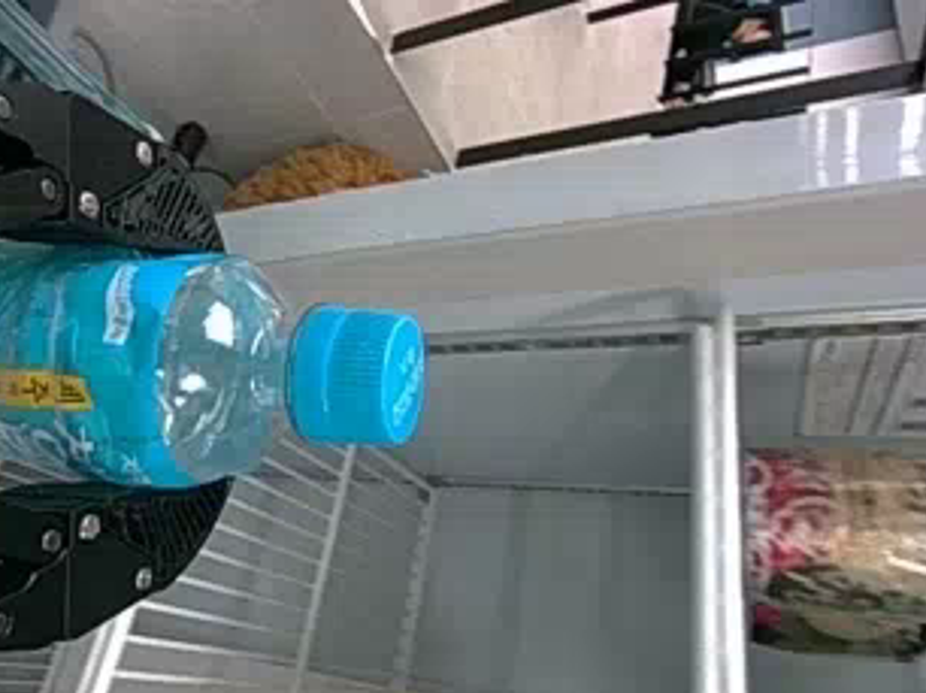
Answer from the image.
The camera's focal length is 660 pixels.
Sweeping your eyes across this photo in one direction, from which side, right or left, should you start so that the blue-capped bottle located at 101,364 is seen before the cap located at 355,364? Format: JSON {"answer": "left"}
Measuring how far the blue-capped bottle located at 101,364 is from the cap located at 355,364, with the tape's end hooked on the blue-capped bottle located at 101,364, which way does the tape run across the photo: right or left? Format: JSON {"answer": "right"}
